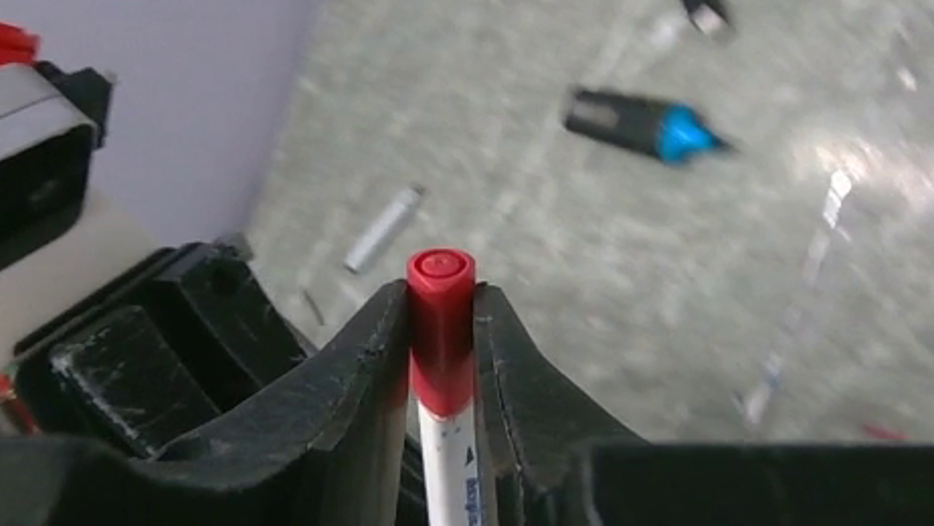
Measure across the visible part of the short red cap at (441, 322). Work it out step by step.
Actual size: about 3.2 cm
Edges: (441, 249), (441, 415)
Apparent size = 415 - 249 = 166 px
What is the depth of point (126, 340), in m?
0.183
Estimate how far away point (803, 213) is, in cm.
31.7
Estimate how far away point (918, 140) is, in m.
0.288
